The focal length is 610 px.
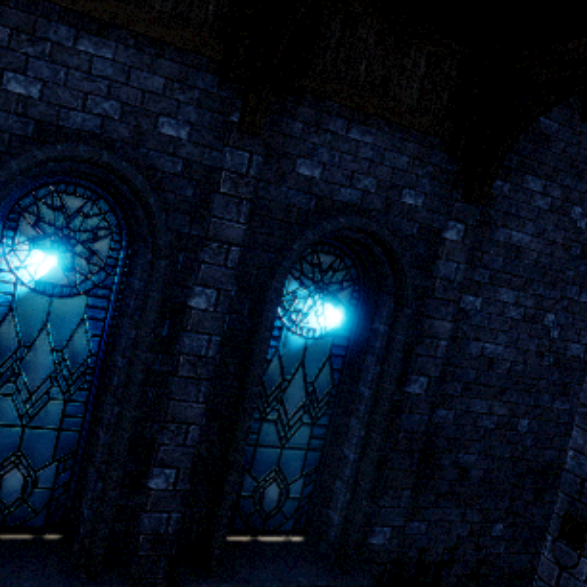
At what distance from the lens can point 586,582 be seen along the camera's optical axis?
5412 mm

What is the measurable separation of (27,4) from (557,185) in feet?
22.1

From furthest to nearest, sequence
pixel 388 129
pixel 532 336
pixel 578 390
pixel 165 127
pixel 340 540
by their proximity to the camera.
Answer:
pixel 578 390 → pixel 532 336 → pixel 340 540 → pixel 388 129 → pixel 165 127

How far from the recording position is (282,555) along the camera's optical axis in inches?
295

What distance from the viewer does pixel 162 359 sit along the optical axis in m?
6.31

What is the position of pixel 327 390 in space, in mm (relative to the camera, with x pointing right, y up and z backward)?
(398, -1184, -7754)

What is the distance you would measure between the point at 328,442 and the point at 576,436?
3.11m

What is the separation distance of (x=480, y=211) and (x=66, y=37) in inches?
206

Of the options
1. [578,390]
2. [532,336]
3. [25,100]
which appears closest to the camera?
[25,100]

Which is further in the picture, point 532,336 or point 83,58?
point 532,336

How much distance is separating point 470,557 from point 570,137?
583 cm

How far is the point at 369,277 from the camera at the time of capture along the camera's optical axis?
764 centimetres

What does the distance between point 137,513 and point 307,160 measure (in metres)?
4.17

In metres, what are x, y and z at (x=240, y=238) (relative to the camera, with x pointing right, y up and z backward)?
(-0.56, 0.59, -6.39)

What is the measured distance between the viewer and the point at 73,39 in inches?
212

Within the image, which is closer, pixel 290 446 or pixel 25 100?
pixel 25 100

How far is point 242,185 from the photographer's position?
6300mm

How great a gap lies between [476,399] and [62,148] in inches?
238

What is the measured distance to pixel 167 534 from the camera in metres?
6.61

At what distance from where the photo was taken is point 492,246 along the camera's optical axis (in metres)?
8.04

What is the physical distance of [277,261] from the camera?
6.55m

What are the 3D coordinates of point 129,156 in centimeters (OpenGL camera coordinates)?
(-160, 134, -580)

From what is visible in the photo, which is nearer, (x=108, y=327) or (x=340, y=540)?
(x=108, y=327)
